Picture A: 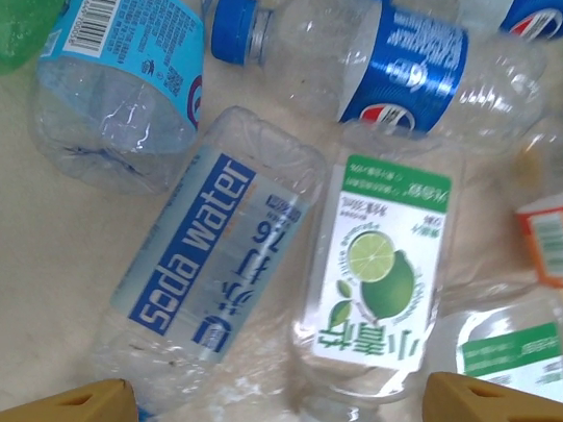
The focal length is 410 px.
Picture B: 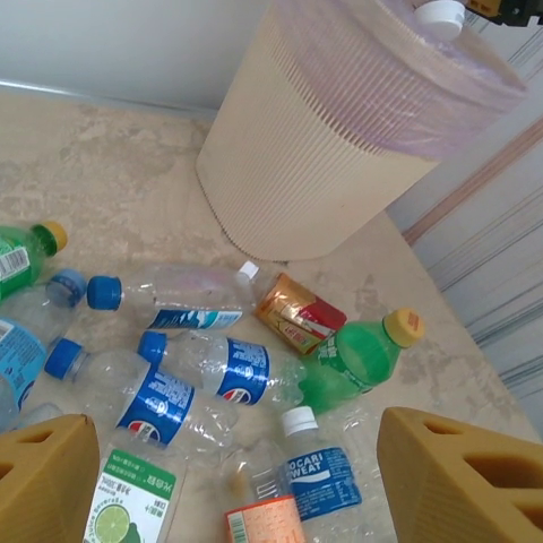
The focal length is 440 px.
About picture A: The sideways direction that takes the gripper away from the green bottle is right.
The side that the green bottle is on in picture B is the right.
